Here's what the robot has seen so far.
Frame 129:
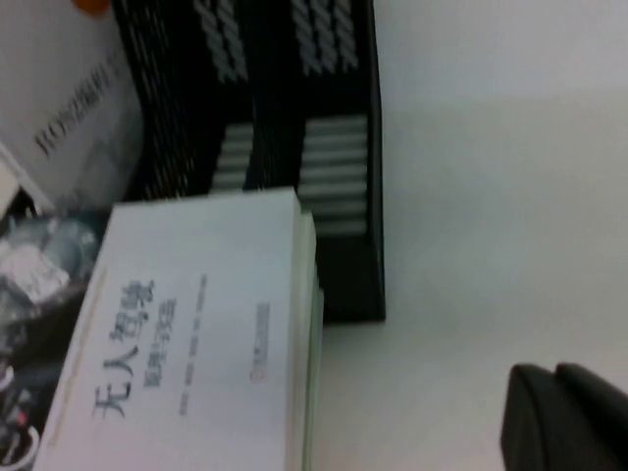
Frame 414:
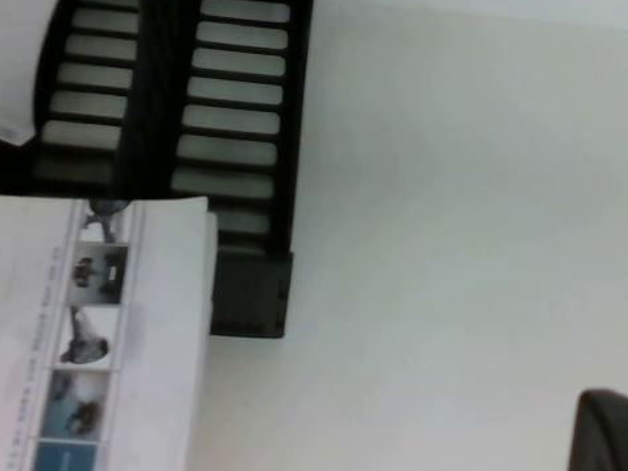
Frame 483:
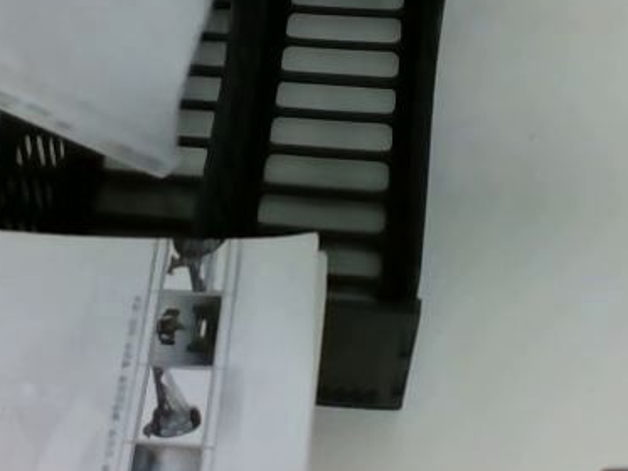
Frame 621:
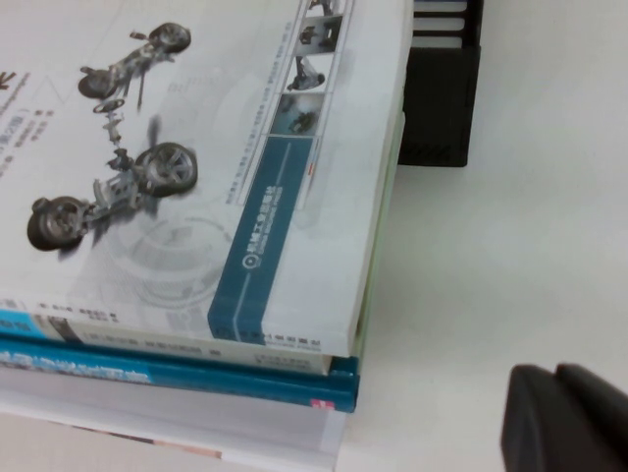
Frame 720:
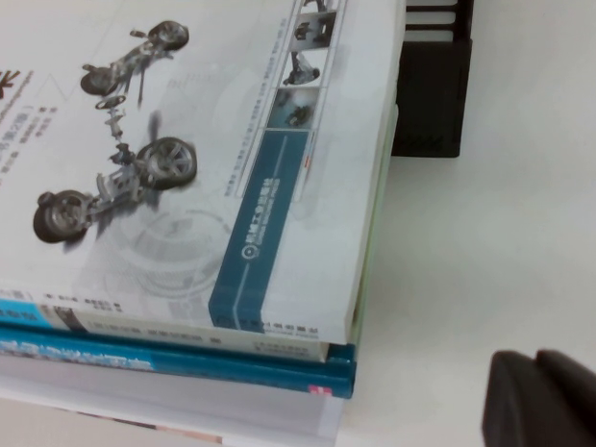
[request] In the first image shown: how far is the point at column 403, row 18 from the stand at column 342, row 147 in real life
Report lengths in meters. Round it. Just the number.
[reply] 0.12
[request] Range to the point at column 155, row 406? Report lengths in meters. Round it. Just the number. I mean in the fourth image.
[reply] 0.27
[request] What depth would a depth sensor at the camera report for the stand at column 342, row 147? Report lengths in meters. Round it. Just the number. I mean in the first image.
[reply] 0.56
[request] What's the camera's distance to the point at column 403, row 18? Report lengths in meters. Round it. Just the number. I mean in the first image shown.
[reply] 0.53
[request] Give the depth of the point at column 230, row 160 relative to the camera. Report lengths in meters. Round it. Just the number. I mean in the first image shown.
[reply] 0.56
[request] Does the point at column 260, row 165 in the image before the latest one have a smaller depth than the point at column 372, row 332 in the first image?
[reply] Yes.
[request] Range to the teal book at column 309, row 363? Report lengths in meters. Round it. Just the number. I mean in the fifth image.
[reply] 0.24
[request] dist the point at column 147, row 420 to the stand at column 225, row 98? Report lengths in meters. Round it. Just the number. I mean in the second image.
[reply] 0.28
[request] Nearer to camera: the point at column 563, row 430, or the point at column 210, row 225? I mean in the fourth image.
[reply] point at column 563, row 430
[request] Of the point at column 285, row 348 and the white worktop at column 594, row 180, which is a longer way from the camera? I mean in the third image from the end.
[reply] white worktop at column 594, row 180
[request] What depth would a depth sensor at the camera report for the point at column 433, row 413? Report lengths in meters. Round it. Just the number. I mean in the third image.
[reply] 0.44
